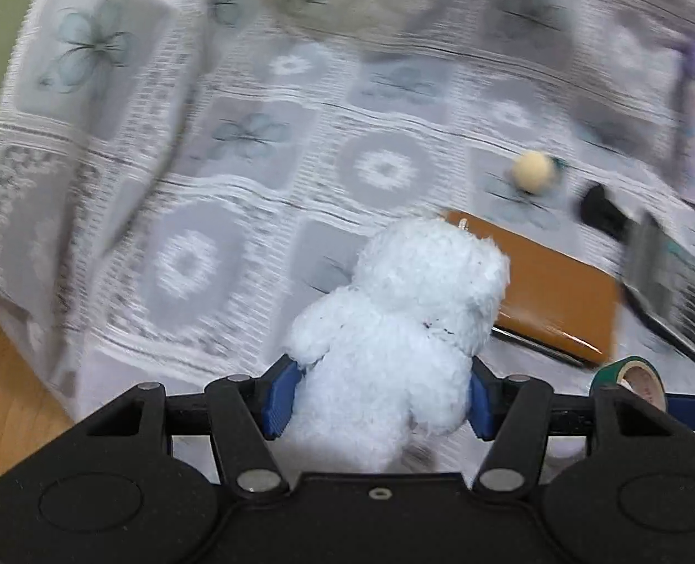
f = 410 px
Give me the depth of pixel (591, 169).

363 millimeters

Give me the depth of pixel (408, 390).

118 millimeters

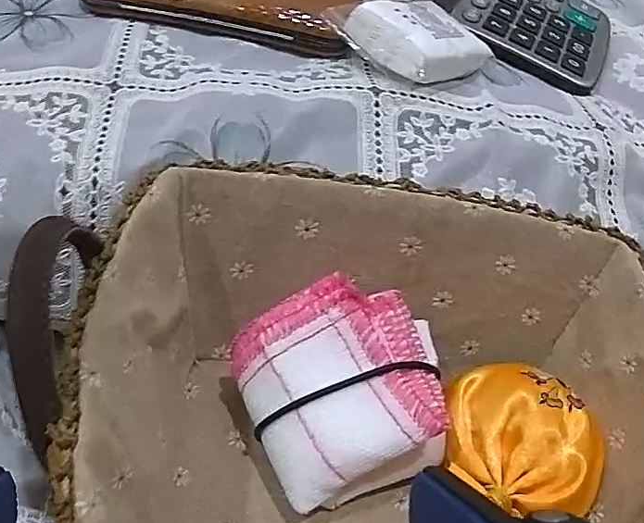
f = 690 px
Give me the depth of pixel (594, 384).

301 millimeters

Give me the depth of pixel (295, 279).

298 millimeters

